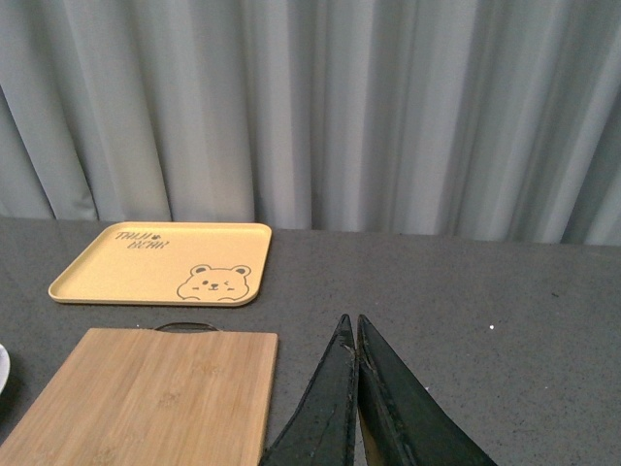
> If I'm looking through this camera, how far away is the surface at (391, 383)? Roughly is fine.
The surface at (391, 383) sits about 7 centimeters away.
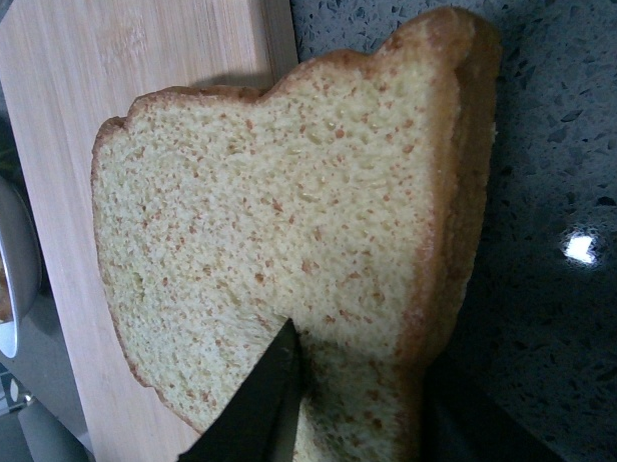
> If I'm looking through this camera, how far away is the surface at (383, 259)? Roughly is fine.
The surface at (383, 259) sits about 7 centimeters away.
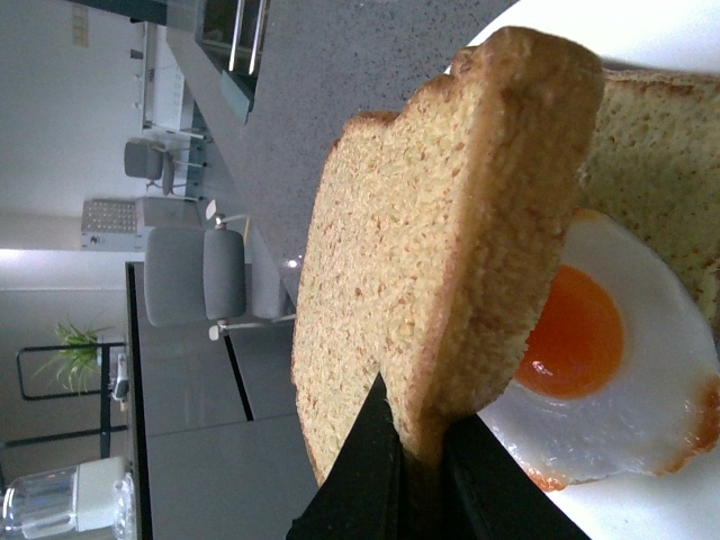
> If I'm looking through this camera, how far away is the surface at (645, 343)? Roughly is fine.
The surface at (645, 343) sits about 12 centimeters away.
